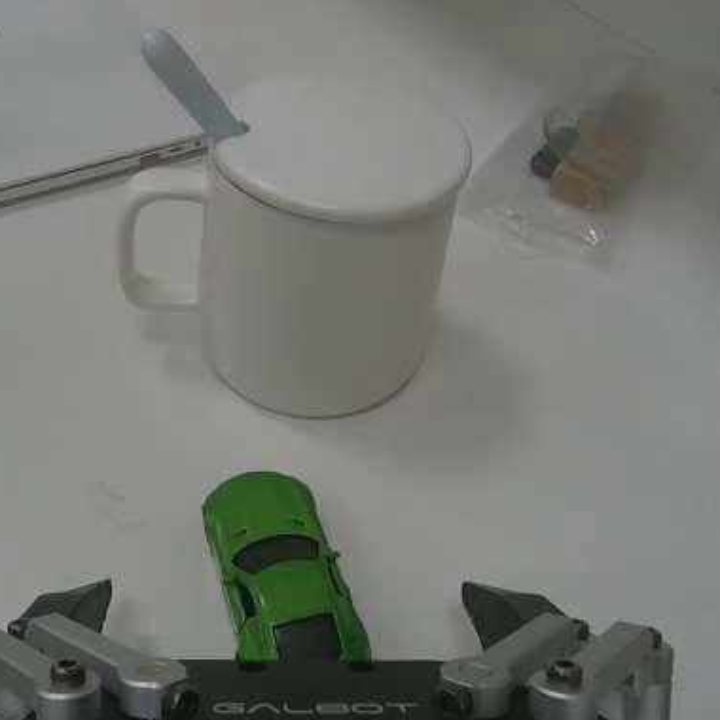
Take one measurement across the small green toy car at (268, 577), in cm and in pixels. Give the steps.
Real size: about 3.7 cm
Edge pixels: (221, 589), (337, 560)
Size in pixels = sqrt((337 - 221)^2 + (589 - 560)^2) = 120 px
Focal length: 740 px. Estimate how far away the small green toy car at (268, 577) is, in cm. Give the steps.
Depth = focal length * real size / size in pixels = 740 * 3.7 / 120 = 22.8 cm
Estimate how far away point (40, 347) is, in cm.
30.7
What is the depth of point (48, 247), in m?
0.347
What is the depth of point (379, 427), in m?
0.288
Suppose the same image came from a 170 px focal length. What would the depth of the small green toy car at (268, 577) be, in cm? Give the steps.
Depth = focal length * real size / size in pixels = 170 * 3.7 / 120 = 5.2 cm
